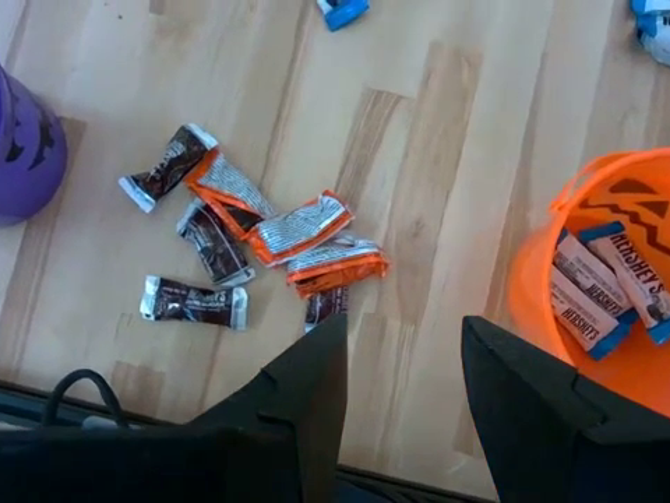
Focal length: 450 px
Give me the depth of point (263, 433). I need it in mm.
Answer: approximately 55 millimeters
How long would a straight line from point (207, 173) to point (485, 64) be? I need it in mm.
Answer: approximately 228 millimeters
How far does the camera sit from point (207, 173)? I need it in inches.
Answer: approximately 13.3 inches
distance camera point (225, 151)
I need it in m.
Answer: approximately 0.352 meters
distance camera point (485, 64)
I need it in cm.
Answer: approximately 34.5 centimeters
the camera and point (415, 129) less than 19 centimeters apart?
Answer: no
